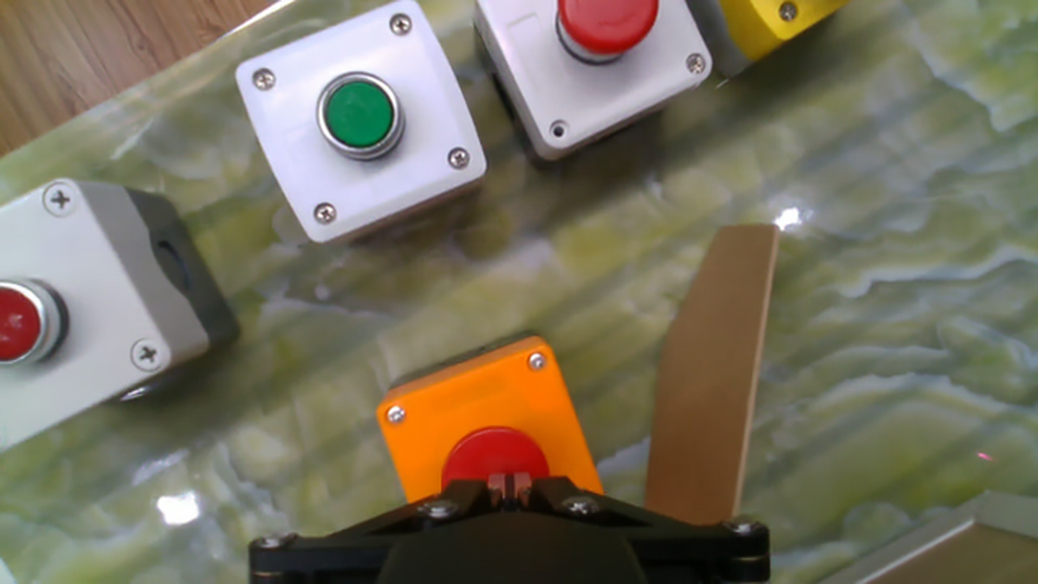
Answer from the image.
(1) Can you tell me if the green cap located at column 359, row 111 is narrow enough for a gripper that opens to 0.009 m?
[1] Yes
[2] No
Solution: [2]
(2) If we moved the green cap located at column 359, row 111 instead of the camera, which way sideways would it need to go to be horizontally centred in the photo?
[1] left
[2] right
Solution: [2]
(3) how far and which way, in camera directions (left/right, up/down, forward/back), is the red cap located at column 495, row 451 from the green cap located at column 359, row 111?
[1] 0.046 m right, 0.119 m down and 0.011 m forward
[2] 0.046 m left, 0.119 m down and 0.011 m forward
[3] 0.046 m left, 0.119 m up and 0.011 m forward
[4] 0.046 m right, 0.119 m up and 0.011 m forward
Solution: [1]
